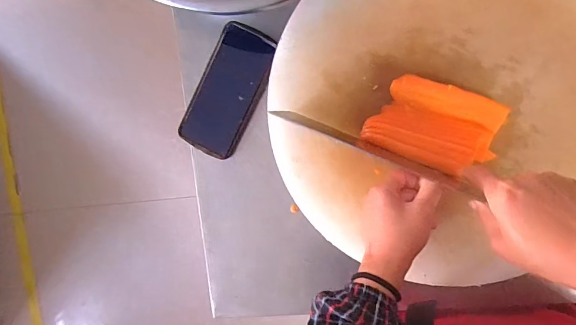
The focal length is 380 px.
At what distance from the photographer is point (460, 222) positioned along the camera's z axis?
45.1 cm

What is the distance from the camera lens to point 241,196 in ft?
1.705

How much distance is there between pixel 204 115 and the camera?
492 millimetres

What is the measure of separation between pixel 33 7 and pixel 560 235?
69.36 inches

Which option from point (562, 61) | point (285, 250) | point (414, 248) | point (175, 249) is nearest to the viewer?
point (414, 248)

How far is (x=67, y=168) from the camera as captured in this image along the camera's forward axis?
1582 millimetres

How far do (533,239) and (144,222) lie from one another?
1.308m

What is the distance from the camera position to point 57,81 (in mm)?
1543

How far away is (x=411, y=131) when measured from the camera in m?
0.422

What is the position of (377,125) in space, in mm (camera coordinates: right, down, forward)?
(102, -43, 432)

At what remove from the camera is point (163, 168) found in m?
1.544

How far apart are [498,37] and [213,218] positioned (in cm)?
41.7

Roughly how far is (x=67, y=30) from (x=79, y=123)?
364mm

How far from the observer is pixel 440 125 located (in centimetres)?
41.2

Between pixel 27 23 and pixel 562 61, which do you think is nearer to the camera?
pixel 562 61

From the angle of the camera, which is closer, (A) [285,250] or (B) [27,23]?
(A) [285,250]

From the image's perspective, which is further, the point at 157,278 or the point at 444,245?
the point at 157,278

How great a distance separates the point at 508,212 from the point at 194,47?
41.1cm

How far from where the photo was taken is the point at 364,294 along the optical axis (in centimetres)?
34.1

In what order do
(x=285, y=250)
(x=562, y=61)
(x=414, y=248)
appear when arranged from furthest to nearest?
1. (x=285, y=250)
2. (x=562, y=61)
3. (x=414, y=248)

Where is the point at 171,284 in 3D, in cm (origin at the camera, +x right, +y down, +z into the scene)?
(-43.8, 45.9, 145.7)

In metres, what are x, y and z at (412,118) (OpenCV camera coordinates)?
(0.139, -0.049, 0.420)

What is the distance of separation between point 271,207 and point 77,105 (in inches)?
53.60
